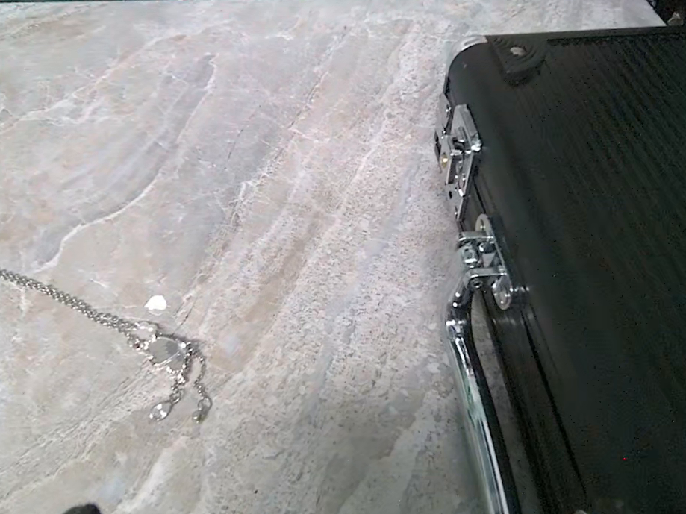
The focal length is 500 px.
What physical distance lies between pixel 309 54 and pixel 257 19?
2.26 inches

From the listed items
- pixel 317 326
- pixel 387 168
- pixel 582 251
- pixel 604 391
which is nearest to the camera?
pixel 604 391

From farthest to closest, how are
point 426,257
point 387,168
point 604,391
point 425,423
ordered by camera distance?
point 387,168, point 426,257, point 425,423, point 604,391

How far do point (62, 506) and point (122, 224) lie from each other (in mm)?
115

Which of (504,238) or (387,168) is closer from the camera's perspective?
(504,238)

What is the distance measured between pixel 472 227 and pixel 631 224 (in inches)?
1.96

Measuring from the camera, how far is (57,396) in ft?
0.602

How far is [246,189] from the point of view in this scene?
25.0 cm

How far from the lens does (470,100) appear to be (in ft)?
0.633

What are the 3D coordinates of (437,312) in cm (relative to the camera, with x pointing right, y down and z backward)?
(3.9, 2.1, -21.0)

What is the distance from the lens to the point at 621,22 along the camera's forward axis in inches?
14.46

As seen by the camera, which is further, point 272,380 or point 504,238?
point 272,380

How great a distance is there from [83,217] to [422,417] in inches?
6.88

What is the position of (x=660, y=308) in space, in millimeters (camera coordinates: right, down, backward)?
(87, 13, -140)

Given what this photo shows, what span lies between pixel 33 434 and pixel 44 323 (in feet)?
0.142

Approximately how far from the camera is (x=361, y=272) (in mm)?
222

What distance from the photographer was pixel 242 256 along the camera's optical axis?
225 mm

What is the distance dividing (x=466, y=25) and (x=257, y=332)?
0.865 ft

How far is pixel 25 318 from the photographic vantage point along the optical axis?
0.664 ft

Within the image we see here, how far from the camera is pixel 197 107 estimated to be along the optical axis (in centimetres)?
28.6

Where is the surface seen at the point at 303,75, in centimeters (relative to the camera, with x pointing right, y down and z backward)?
(-2.4, -10.5, -30.9)

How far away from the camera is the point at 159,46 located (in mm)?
323

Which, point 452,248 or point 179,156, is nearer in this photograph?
point 452,248
